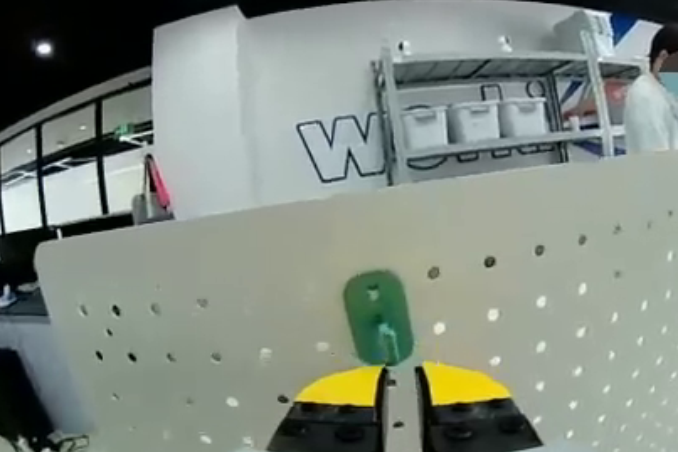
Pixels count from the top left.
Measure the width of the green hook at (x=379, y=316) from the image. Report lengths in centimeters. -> 2.7 cm
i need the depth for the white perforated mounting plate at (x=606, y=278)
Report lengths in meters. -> 0.163 m
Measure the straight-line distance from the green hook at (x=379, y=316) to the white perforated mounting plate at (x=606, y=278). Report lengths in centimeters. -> 12.1 cm
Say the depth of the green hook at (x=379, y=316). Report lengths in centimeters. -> 14.6 cm
